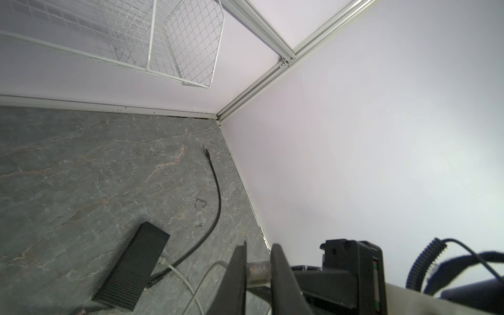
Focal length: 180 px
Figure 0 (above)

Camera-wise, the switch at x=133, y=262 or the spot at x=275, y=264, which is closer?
The spot at x=275, y=264
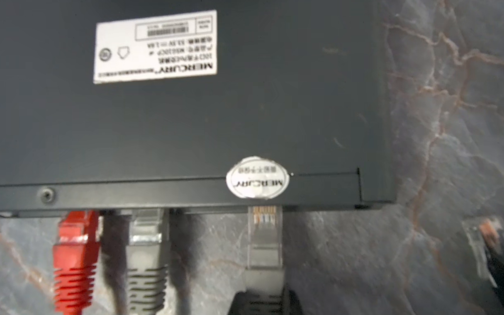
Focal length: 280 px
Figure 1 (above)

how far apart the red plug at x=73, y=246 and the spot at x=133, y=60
6.8 cm
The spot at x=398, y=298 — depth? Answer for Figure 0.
12.9 cm
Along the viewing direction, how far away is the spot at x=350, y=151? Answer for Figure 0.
62.4 cm
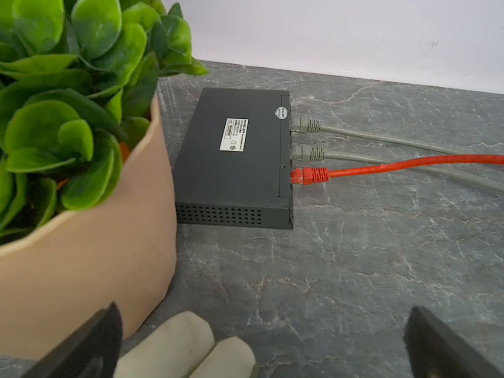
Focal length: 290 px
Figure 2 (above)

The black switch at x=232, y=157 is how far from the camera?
25.8 cm
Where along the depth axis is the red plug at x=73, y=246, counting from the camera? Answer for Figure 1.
10.8 cm
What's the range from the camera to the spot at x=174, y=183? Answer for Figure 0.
52.1 cm
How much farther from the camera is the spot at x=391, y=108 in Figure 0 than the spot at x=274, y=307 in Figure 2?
35.5 cm
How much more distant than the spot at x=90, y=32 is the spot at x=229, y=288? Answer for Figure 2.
11.2 cm
